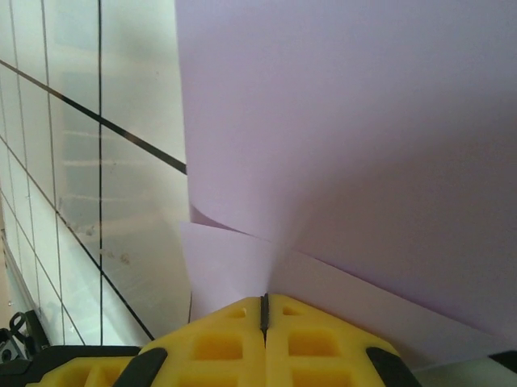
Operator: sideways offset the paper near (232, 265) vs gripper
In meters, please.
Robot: 0.01 m left, approximately.
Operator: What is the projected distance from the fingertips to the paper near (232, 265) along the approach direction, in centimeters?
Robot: Looks like 2 cm.
